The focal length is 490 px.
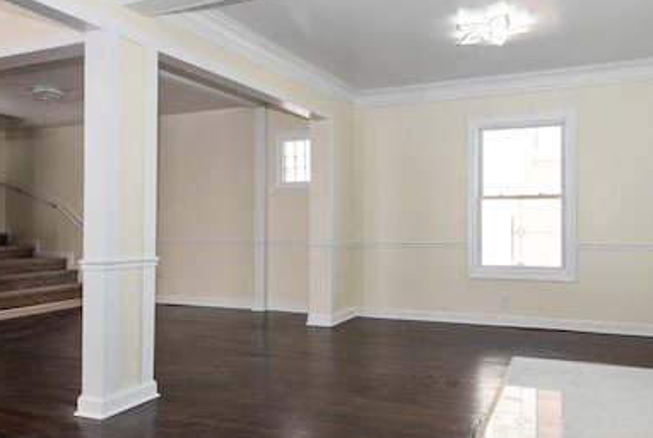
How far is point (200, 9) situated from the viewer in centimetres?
350

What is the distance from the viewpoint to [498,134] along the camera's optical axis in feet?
17.4

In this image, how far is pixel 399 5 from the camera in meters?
3.54

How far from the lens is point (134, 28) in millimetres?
3327

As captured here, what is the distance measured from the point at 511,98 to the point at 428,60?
1.16 m

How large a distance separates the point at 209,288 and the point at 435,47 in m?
4.63

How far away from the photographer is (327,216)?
559cm

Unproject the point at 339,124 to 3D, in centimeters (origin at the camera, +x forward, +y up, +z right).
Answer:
(573, 109, 18)

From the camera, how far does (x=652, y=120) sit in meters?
4.48

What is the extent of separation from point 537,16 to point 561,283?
2760 millimetres

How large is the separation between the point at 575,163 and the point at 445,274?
1873mm

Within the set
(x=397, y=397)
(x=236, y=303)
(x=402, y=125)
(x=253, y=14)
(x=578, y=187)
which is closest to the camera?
(x=397, y=397)

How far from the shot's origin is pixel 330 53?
15.2ft

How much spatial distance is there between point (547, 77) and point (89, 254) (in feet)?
14.6

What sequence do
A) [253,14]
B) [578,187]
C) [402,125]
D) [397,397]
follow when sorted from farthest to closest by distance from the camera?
1. [402,125]
2. [578,187]
3. [253,14]
4. [397,397]

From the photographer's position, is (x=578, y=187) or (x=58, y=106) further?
(x=58, y=106)

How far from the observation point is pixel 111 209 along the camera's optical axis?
3189mm

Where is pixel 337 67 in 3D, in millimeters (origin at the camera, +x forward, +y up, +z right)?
(5061, 1538, 142)

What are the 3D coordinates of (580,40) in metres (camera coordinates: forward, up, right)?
(4.01, 1.56, 2.21)

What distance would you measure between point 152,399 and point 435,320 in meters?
3.20

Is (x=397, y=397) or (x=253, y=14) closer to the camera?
(x=397, y=397)

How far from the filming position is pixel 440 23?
3.80 metres

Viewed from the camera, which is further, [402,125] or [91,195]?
[402,125]
